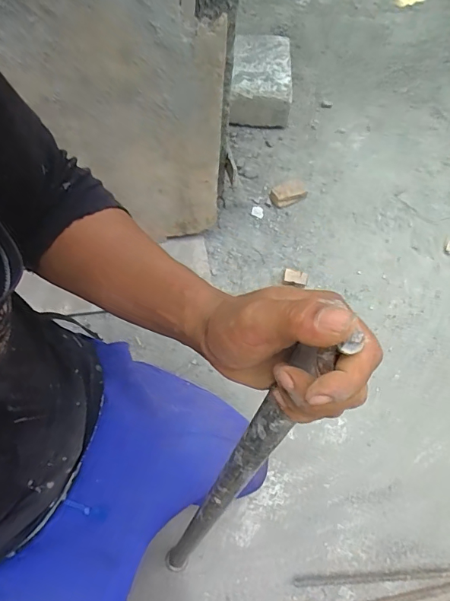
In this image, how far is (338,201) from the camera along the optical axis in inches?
44.77

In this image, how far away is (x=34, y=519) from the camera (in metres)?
0.46

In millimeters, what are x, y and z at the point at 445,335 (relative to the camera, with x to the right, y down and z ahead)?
(482, 77, 960)

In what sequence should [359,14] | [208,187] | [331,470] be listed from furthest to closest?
1. [359,14]
2. [208,187]
3. [331,470]

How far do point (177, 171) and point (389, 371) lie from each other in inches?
22.90

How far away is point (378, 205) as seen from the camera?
1157mm

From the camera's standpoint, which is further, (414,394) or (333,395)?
(414,394)

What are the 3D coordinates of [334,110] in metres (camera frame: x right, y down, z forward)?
(0.327, -0.565, 1.309)

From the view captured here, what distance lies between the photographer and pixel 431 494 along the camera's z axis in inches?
31.73

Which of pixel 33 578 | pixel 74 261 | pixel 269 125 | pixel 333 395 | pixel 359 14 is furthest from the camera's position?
pixel 359 14

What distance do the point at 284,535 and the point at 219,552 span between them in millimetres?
116

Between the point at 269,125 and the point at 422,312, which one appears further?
the point at 269,125

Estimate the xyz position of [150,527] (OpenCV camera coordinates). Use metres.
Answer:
(-0.091, 0.279, 0.541)

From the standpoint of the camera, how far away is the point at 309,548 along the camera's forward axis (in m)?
0.75

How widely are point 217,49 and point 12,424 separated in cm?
58.0

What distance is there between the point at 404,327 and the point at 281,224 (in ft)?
1.24

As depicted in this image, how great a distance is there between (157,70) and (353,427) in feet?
2.35

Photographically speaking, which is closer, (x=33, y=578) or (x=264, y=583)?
(x=33, y=578)

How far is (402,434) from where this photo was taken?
0.85 m

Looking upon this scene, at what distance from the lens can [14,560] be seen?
0.46m

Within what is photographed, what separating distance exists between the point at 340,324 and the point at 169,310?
0.483 ft

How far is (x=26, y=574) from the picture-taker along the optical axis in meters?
0.46

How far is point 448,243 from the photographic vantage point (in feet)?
3.60
